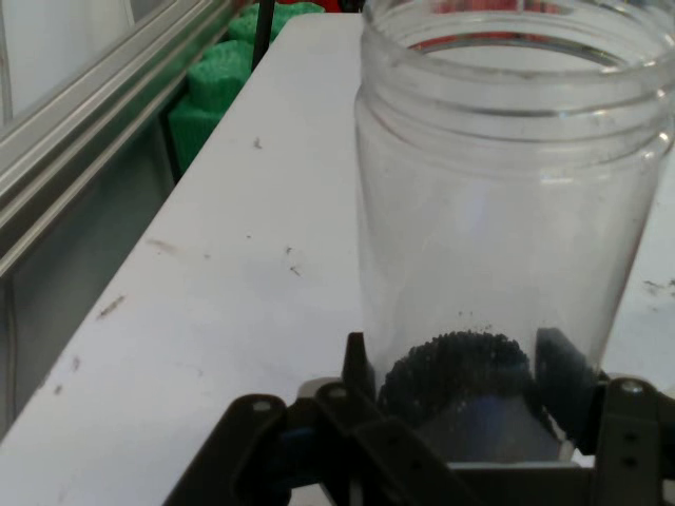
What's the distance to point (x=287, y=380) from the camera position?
29cm.

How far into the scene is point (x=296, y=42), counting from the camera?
65cm.

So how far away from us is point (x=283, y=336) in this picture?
32cm.

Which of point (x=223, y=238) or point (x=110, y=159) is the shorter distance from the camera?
Point (x=223, y=238).

